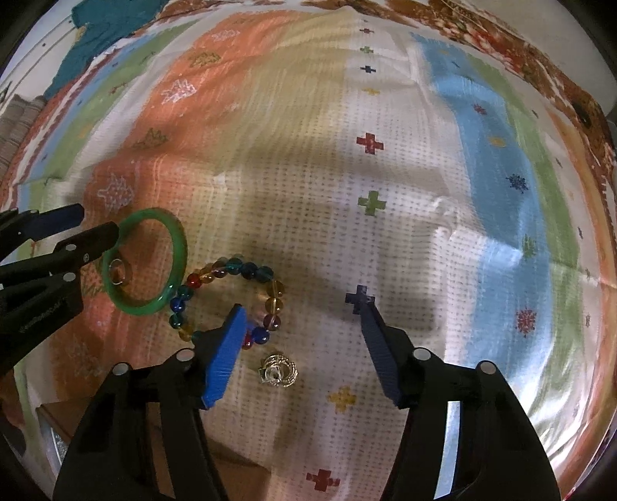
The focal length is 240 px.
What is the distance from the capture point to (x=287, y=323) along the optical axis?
0.401 feet

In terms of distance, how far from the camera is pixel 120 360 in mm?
112

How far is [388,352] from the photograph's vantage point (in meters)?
0.079

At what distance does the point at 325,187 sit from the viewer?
0.134 m

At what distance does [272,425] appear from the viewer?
107 mm

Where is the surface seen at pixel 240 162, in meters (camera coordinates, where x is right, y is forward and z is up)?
(-0.043, 0.140, 0.057)

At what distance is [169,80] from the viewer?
181mm

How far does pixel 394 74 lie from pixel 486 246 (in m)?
0.192

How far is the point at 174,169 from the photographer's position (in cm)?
13.9

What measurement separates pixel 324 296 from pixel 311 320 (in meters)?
0.014

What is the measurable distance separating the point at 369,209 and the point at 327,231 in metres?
0.029

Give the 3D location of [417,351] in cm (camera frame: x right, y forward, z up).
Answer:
(4.0, 7.6, -3.7)

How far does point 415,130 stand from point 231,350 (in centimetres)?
19.3

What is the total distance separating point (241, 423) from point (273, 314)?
0.231 ft

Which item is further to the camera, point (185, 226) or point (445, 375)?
point (185, 226)

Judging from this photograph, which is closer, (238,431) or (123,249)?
(238,431)

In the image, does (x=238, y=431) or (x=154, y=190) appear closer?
(x=238, y=431)

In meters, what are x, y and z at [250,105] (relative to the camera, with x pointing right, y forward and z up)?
(-0.048, 0.165, 0.121)

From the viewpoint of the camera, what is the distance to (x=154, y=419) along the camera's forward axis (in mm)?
102

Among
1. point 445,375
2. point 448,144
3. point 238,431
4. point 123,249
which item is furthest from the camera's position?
point 448,144

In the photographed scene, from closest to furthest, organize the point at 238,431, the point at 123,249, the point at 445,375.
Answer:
the point at 445,375 < the point at 238,431 < the point at 123,249

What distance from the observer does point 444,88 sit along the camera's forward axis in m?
0.185

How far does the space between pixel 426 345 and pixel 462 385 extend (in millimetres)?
55
